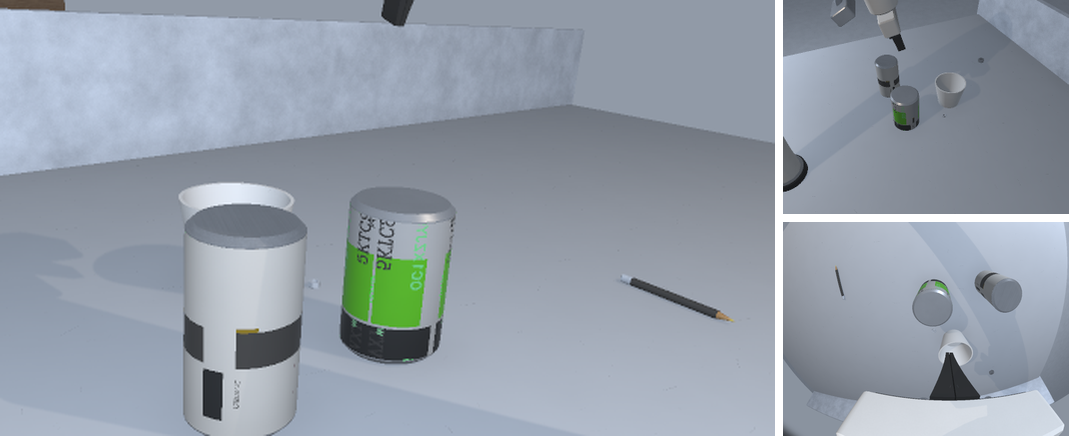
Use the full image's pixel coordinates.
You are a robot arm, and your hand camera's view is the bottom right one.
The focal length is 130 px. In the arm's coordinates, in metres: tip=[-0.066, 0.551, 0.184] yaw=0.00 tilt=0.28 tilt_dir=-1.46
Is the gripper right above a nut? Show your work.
Nut: at (991, 372)
Going straight down, the gripper lands at: (943, 312)
Gap right in the picture ≈ 0.211 m
Gap up in the picture ≈ -0.303 m
Picture right, in the arm's axes = (cos(yaw), sin(yaw)) = (cos(0.00), sin(0.00)) = (1.000, 0.000)
Picture up, in the arm's axes = (-sin(yaw), cos(yaw)) = (0.000, 1.000)
Move = gap right × picture right + gap up × picture up = 0.211 × (1.000, 0.000) + (-0.303) × (0.000, 1.000) = (0.211, -0.303) m
Goal = tip + move = (-0.066, 0.551) + (0.211, -0.303) = (0.145, 0.248) m
Length of the move = √(0.211² + (-0.303)²) = 0.369 m
Lined up (within 0.02 m)? 0.369 ≥ 0.02, so no
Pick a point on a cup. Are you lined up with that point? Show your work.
Cup: at (956, 348)
Going straight down, the gripper lands at: (943, 312)
Gap right in the picture ≈ 0.051 m
Gap up in the picture ≈ -0.165 m
Picture right, in the arm's axes = (cos(yaw), sin(yaw)) = (cos(0.00), sin(0.00)) = (1.000, 0.000)
Picture up, in the arm's axes = (-sin(yaw), cos(yaw)) = (0.000, 1.000)
Move = gap right × picture right + gap up × picture up = 0.051 × (1.000, 0.000) + (-0.165) × (0.000, 1.000) = (0.051, -0.165) m
Goal = tip + move = (-0.066, 0.551) + (0.051, -0.165) = (-0.015, 0.386) m
Length of the move = √(0.051² + (-0.165)²) = 0.173 m
Lined up (within 0.02 m)? 0.173 ≥ 0.02, so no
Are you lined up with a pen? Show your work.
Pen: at (839, 283)
Going straight down, the gripper lands at: (943, 312)
Gap right in the picture ≈ -0.301 m
Gap up in the picture ≈ 0.052 m
Picture right, in the arm's axes = (cos(yaw), sin(yaw)) = (cos(0.00), sin(0.00)) = (1.000, 0.000)
Picture up, in the arm's axes = (-sin(yaw), cos(yaw)) = (0.000, 1.000)
Move = gap right × picture right + gap up × picture up = -0.301 × (1.000, 0.000) + 0.052 × (0.000, 1.000) = (-0.301, 0.052) m
Goal = tip + move = (-0.066, 0.551) + (-0.301, 0.052) = (-0.367, 0.603) m
Length of the move = √((-0.301)² + 0.052²) = 0.305 m
Lined up (within 0.02 m)? 0.305 ≥ 0.02, so no
